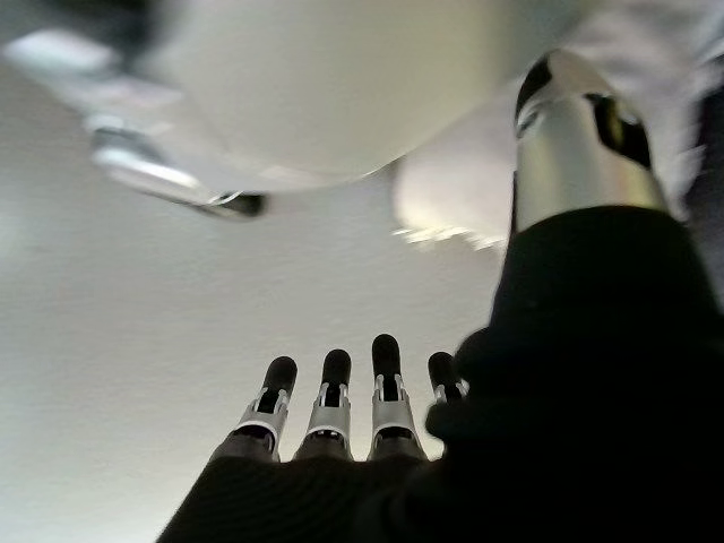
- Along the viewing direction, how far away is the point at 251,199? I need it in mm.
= 493
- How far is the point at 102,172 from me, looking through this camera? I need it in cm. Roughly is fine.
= 47
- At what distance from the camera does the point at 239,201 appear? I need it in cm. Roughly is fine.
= 49
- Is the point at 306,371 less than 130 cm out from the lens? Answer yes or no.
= Yes
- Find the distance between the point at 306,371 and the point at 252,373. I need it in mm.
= 83
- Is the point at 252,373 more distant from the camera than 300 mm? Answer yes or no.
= Yes
